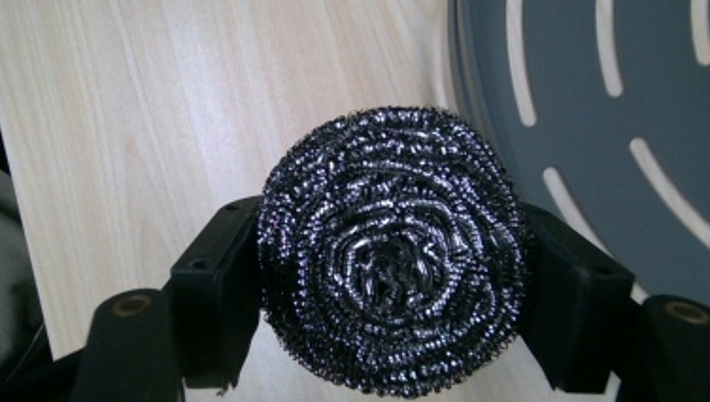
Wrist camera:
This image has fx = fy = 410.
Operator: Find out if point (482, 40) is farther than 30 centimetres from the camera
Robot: Nope.
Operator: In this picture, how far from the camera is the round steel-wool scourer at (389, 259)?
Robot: 6.5 centimetres from the camera.
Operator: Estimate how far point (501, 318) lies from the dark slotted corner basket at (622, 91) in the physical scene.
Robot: Around 17.2 centimetres, point to point.
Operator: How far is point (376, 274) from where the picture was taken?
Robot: Estimated at 6.5 centimetres.
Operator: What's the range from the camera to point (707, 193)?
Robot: 18.7 centimetres from the camera.
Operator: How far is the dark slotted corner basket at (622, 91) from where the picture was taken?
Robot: Estimated at 19.1 centimetres.
